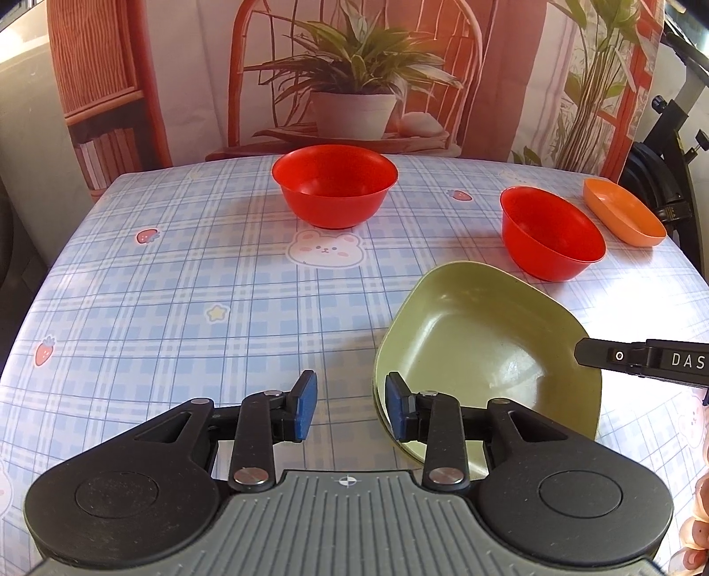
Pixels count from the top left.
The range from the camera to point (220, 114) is 17 inches.
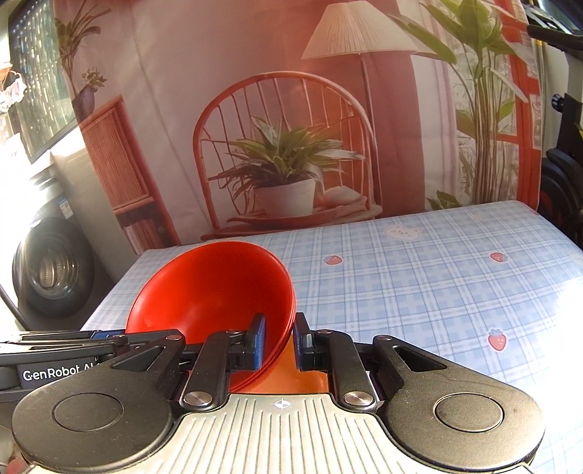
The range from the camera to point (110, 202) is 28 inches.
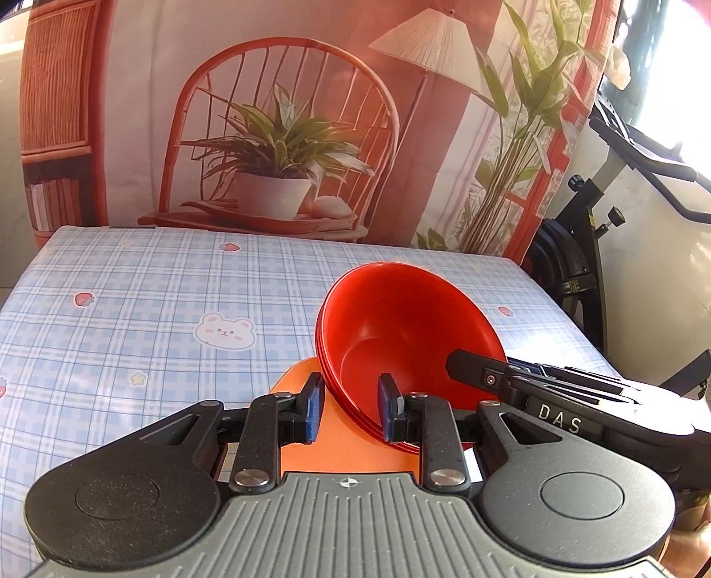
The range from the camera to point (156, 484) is 2 inches.
